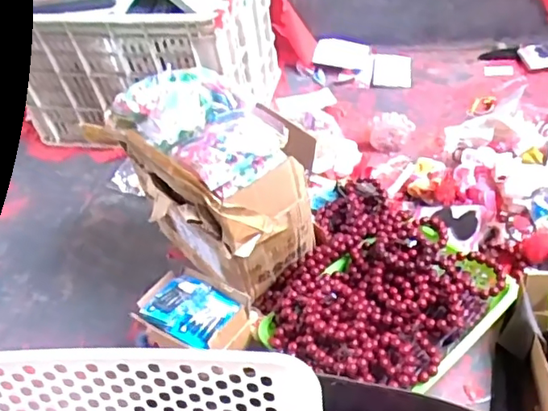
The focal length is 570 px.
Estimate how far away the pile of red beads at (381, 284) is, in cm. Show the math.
Endpoints: (316, 212), (481, 318)
True span: about 29.6 cm
Span in the image = sqrt((481 - 316)^2 + (318 - 212)^2) = 196 px
Depth = focal length * true span / span in the image = 570 * 29.6 / 196 = 86.1 cm
